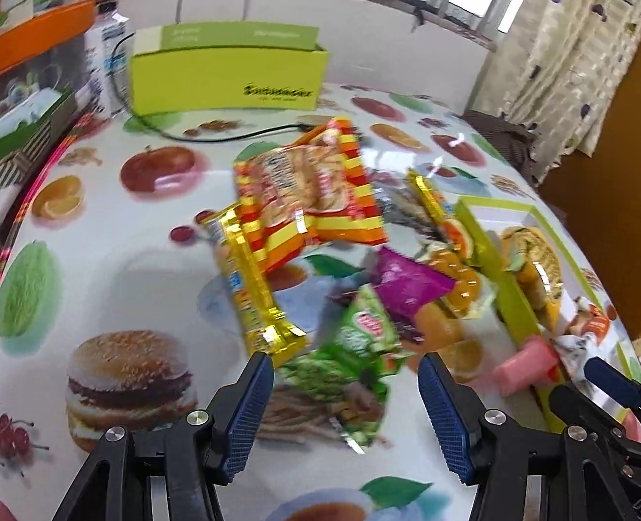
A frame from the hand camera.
**Question:** What's the z-distance of the long gold foil bar at (253, 287) from the camera? (in cm) Roughly is fine.
**Answer:** 17 cm

**Question:** What is the distance between the camera and the crinkly orange-and-yellow striped bag at (311, 189)? (in cm) Roughly is fine.
**Answer:** 20 cm

**Question:** distance camera the magenta packet at (408, 287)
(in cm) Roughly is fine.
**Answer:** 18 cm

**Question:** Could you estimate how far the green foil pouch at (360, 340) is from the camera? (in cm) Roughly is fine.
**Answer:** 15 cm

